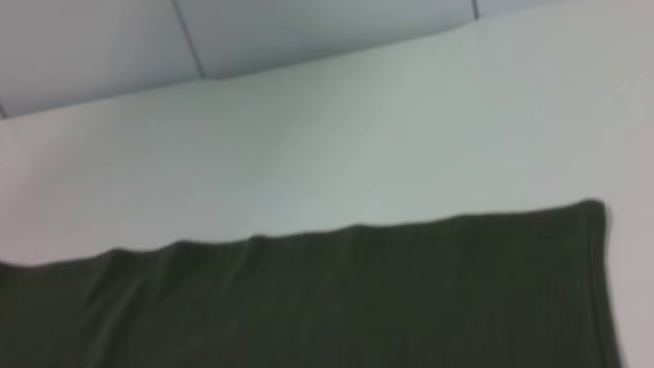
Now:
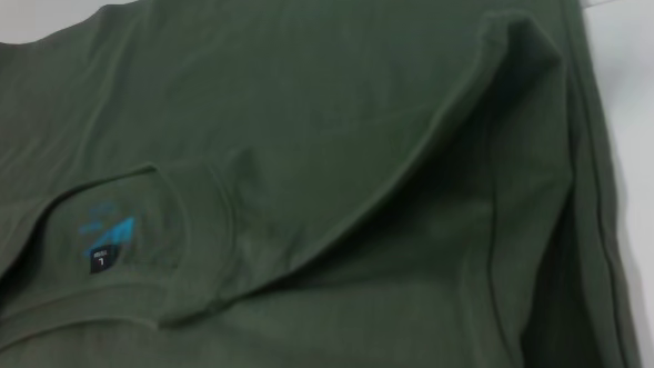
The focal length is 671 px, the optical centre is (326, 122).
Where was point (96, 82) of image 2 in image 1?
[86, 340]
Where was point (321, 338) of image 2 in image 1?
out of view
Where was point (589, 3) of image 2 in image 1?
out of view
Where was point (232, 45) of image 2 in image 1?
[246, 339]
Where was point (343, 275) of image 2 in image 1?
out of view
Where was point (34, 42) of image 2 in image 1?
[31, 268]
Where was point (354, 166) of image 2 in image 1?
out of view
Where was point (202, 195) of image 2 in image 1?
out of view
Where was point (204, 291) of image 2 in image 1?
out of view
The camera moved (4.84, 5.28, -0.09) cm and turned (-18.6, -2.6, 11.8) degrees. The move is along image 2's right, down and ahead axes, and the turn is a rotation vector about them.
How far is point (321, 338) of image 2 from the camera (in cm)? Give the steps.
In image 1: out of view, so can't triangulate
Depth by eye: about 27.0 cm
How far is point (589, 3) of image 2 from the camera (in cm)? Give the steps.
In image 1: out of view, so can't triangulate
Depth by eye: about 33.0 cm
